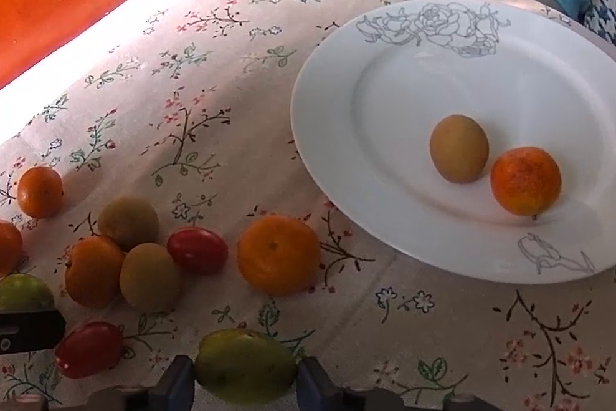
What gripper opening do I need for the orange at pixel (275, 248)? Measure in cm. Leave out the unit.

3.3

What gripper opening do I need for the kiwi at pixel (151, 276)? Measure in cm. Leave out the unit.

2.6

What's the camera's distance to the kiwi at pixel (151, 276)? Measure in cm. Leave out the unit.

18.9

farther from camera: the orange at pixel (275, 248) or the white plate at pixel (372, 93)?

white plate

